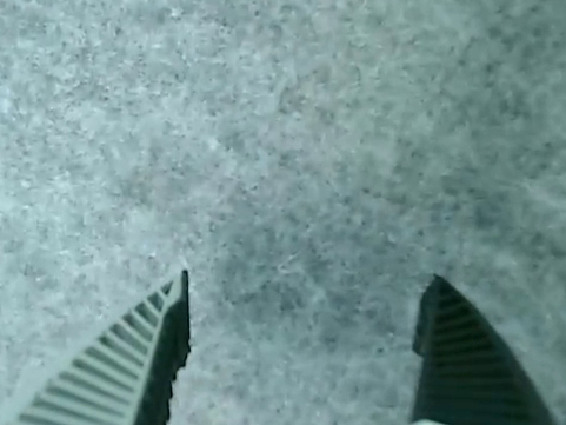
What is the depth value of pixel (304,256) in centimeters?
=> I'd say 13.2 centimeters.
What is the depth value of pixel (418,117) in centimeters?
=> I'd say 13.0 centimeters.
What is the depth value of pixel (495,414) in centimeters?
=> I'd say 8.6 centimeters.
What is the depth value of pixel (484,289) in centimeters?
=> I'd say 13.5 centimeters.
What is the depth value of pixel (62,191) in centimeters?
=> I'd say 12.8 centimeters.
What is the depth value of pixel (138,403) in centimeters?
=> I'd say 8.3 centimeters.
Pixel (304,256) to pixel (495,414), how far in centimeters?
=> Roughly 5.7 centimeters in a straight line.
